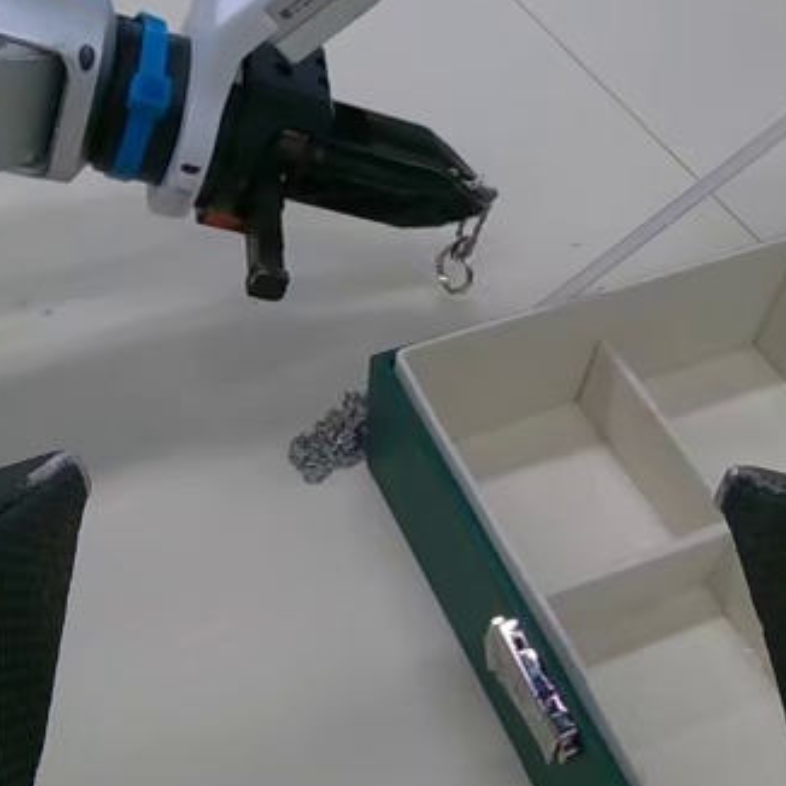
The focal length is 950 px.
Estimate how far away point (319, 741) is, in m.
0.274
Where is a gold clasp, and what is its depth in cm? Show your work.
Location: (531, 683)
Opposite edges: (492, 624), (568, 761)
Span in the image = √((568 − 492)² + (761 − 624)²) = 157 px
Actual span ≈ 3.6 cm
Depth = focal length × actual span ÷ span in the image = 950 × 3.6 ÷ 157 = 21.8 cm
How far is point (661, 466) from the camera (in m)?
0.305
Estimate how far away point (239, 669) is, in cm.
28.7
